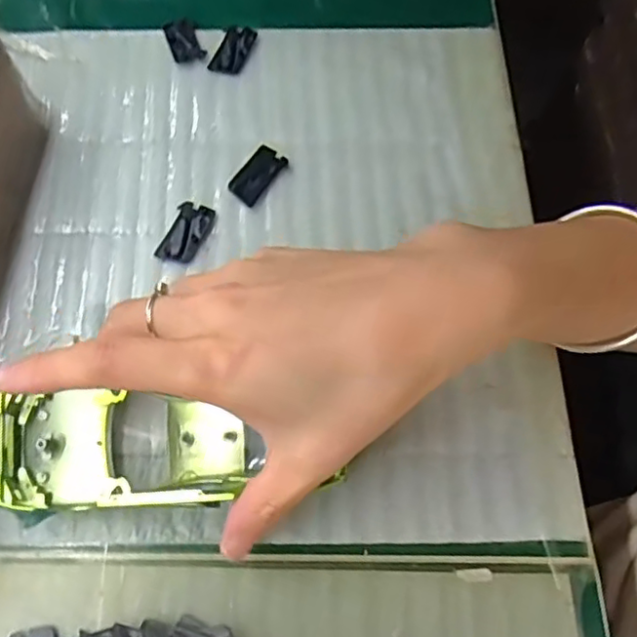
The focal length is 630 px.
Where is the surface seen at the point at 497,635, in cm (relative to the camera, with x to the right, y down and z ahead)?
(6.6, 11.9, 23.2)

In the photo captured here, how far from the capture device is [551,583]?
245 millimetres

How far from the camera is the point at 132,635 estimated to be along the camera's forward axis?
0.211m

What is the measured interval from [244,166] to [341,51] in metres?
0.096

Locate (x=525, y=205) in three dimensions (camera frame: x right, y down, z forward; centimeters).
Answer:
(9.8, -5.3, 32.6)

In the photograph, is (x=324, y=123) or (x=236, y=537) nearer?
(x=236, y=537)

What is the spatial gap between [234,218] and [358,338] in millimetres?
132

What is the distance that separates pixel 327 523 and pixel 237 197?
0.159 metres

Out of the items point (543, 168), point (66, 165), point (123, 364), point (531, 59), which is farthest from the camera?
point (531, 59)

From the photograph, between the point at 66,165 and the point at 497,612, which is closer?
the point at 497,612

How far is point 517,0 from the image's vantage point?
1.360 metres

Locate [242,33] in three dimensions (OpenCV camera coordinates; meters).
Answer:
(-0.043, -0.153, 0.362)

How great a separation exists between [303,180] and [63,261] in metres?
0.122

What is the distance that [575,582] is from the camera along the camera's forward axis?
0.805ft

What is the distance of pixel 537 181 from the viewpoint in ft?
3.123

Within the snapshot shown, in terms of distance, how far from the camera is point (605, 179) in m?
0.888

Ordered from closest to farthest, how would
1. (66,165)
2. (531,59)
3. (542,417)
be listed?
(542,417) < (66,165) < (531,59)

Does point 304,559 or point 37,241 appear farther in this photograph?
point 37,241

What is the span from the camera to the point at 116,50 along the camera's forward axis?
354 millimetres

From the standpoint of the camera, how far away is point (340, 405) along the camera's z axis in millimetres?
199

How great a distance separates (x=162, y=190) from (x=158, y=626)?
0.648 feet

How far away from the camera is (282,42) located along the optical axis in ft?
1.189

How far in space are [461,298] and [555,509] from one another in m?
0.112
